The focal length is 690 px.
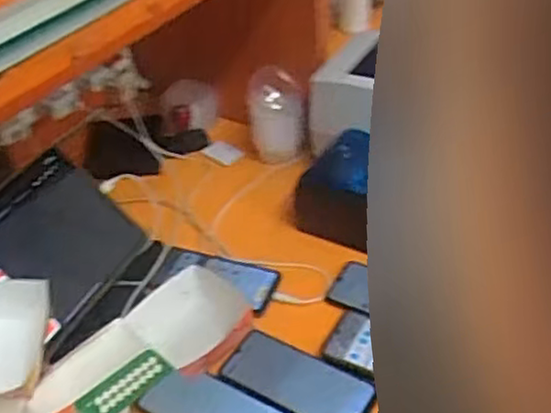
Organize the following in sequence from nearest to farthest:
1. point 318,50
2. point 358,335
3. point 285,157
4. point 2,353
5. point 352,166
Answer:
point 2,353 → point 358,335 → point 352,166 → point 285,157 → point 318,50

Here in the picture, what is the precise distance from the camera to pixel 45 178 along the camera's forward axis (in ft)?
2.606

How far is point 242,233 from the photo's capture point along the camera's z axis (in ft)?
3.180

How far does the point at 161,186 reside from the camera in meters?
1.046

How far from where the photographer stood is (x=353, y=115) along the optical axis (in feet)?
3.129

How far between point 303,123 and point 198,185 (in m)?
0.193

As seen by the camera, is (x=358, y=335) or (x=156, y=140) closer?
(x=358, y=335)

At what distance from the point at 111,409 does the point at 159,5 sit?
389 millimetres

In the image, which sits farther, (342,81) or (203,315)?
(342,81)

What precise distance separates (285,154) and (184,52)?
269 mm

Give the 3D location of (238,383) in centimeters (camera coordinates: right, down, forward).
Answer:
(-4.0, 19.1, 74.5)

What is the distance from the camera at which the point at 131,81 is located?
1154mm

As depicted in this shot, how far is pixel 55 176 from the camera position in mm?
803

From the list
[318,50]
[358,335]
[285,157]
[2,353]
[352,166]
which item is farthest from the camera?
[318,50]

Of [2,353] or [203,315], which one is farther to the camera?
[203,315]

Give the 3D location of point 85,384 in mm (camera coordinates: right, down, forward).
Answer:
(-197, 184, 708)

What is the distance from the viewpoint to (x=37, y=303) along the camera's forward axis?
0.647 m

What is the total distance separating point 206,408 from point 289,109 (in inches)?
18.80

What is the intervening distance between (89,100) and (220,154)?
21.9 cm

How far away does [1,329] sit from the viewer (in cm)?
64.6

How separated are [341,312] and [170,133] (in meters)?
0.464

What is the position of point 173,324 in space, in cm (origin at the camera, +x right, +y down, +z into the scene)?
(-11.7, 13.5, 78.5)

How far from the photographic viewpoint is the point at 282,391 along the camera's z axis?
2.389ft
